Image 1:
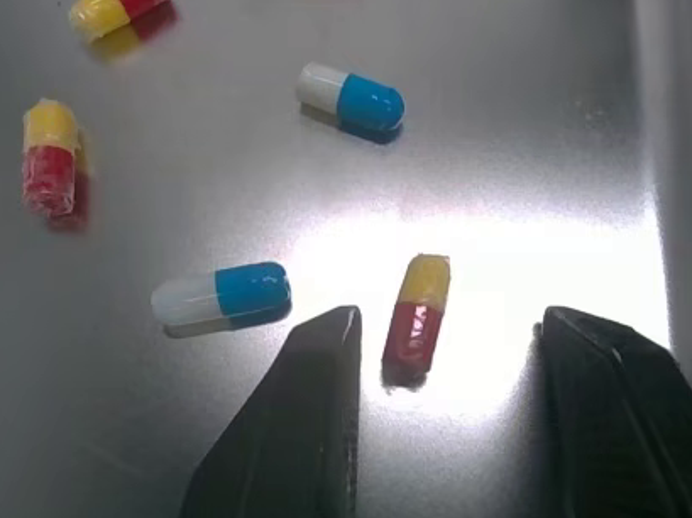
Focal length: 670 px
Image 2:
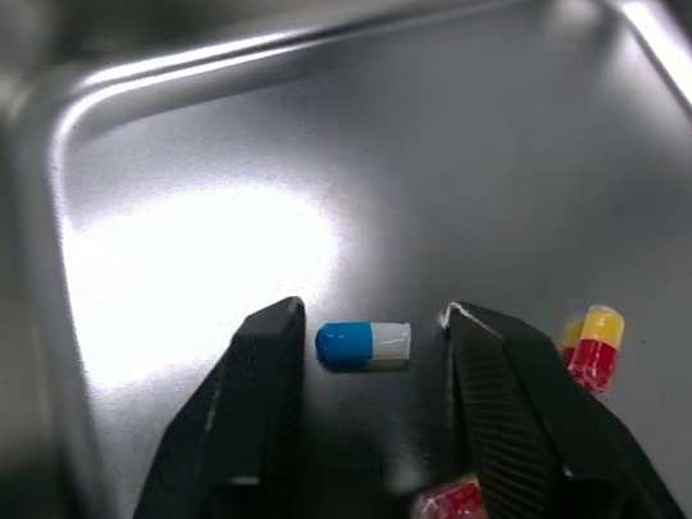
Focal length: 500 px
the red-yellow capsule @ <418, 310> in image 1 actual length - 2 centimetres
